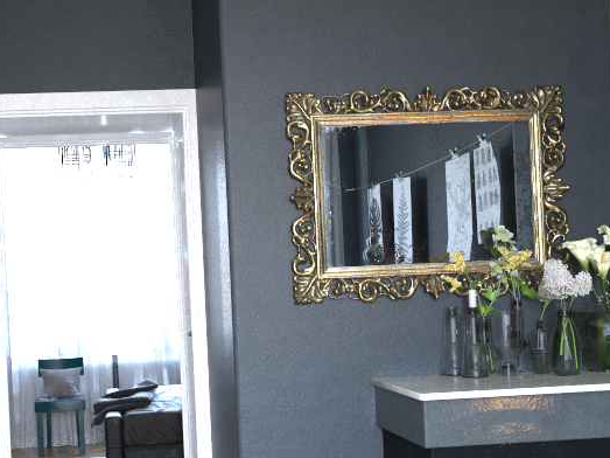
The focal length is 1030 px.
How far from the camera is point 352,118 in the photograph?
385 centimetres

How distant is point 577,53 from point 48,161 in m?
6.16

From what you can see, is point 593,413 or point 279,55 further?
point 279,55

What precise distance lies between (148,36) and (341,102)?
1.44 metres

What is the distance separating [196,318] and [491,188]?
5.24 feet

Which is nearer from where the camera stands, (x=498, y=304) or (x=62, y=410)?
(x=498, y=304)

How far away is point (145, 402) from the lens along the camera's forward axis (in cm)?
678

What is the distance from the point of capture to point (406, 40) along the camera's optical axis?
394 centimetres

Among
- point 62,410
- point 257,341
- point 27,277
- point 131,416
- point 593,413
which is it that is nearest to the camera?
point 593,413

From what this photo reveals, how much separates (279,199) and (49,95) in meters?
1.53

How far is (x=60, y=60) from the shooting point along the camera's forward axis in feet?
15.8

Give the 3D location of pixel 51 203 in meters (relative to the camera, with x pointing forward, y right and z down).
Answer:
(9.22, -2.29, -0.23)

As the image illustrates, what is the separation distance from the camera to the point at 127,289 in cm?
924

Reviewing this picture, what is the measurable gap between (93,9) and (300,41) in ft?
4.71

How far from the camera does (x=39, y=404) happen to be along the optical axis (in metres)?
8.46

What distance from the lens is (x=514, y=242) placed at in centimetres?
389

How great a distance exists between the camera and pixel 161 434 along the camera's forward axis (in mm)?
6593

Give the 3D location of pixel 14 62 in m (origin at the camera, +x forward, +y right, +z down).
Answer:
(4.78, -1.36, -0.78)

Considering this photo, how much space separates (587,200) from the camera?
403 centimetres

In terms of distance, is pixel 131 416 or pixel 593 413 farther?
pixel 131 416

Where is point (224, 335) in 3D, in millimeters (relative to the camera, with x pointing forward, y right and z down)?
(4052, -317, 420)

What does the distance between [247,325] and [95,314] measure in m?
5.70

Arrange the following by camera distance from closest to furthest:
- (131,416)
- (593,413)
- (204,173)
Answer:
(593,413) < (204,173) < (131,416)
